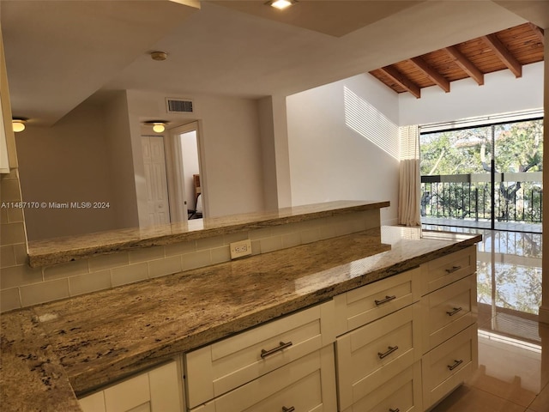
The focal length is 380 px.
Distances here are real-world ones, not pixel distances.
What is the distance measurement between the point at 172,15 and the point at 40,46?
3.21ft

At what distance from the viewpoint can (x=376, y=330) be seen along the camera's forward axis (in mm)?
1565

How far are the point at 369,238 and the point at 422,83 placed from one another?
6.56 meters

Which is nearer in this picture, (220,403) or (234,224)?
(220,403)

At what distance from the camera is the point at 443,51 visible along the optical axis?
20.7 ft

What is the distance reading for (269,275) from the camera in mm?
1569

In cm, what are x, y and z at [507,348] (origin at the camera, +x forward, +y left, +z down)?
(261, -162, 99)

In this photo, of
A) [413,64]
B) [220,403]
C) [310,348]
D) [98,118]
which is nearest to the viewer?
[220,403]

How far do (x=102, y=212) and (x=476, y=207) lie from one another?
23.0 ft

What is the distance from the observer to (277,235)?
2.02m

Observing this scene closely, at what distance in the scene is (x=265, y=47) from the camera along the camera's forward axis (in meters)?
3.22

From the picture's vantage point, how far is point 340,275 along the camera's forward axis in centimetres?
152

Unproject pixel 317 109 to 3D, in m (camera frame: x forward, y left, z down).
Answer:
(6.54, -0.75, -1.68)

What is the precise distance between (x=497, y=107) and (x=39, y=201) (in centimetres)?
759

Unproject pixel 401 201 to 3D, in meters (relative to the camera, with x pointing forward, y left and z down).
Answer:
(8.28, -2.80, -0.10)

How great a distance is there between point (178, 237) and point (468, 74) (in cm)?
691

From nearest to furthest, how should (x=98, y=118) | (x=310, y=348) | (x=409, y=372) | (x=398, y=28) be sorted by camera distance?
(x=310, y=348) < (x=409, y=372) < (x=398, y=28) < (x=98, y=118)

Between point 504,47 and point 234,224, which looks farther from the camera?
point 504,47

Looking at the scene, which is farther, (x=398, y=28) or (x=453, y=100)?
(x=453, y=100)

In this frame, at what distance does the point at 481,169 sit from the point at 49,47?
7617 millimetres

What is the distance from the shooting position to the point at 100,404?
0.90 meters

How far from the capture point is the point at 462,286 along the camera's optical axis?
2027mm

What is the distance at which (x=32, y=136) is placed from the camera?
4934mm
